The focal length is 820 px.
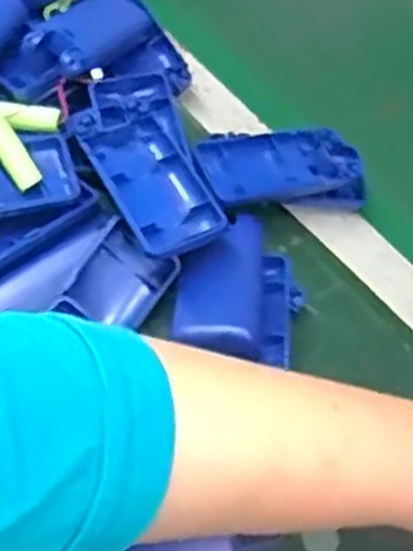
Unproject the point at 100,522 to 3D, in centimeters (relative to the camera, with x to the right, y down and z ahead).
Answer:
(-3.4, 7.9, 26.3)

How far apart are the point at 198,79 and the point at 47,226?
166 mm

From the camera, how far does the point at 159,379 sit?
0.276 metres

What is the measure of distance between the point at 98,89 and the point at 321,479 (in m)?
0.267

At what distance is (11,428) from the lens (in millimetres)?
244

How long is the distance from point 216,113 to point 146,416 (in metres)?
0.305

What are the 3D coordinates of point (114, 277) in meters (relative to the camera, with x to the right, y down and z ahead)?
(-0.049, 0.001, 0.428)

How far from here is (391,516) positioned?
30.6 cm

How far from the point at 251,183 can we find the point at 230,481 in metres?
0.231

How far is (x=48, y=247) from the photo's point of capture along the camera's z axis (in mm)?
429

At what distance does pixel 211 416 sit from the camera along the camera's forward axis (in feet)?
0.900

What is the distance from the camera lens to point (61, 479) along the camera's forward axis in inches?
9.75

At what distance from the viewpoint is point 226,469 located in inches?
10.67

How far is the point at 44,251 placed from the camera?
0.428 m

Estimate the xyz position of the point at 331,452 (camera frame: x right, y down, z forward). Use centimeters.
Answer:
(4.1, 5.9, 28.2)

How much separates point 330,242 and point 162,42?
0.557ft

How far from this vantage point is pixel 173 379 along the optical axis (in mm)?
280
